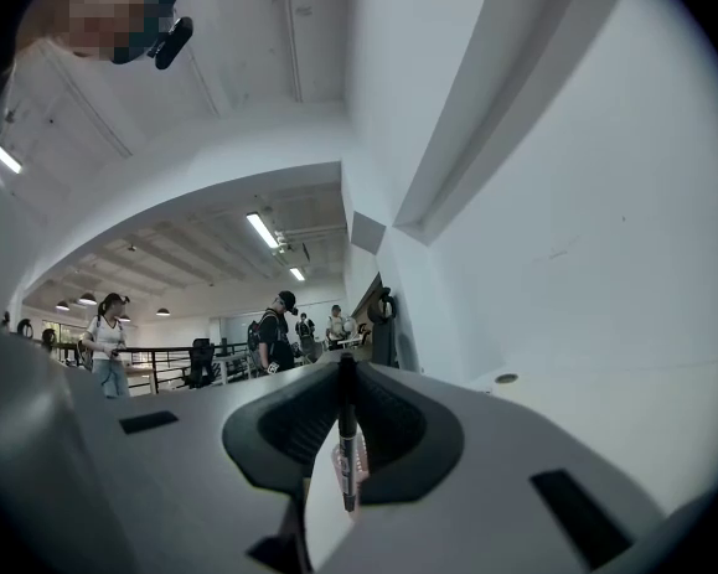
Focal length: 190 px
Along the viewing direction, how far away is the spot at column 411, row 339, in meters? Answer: 0.89
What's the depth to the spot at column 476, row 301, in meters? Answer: 0.66
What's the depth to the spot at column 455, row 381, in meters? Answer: 0.81
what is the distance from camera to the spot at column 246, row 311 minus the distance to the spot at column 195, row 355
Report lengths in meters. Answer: 2.01
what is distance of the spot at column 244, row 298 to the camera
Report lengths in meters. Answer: 4.61
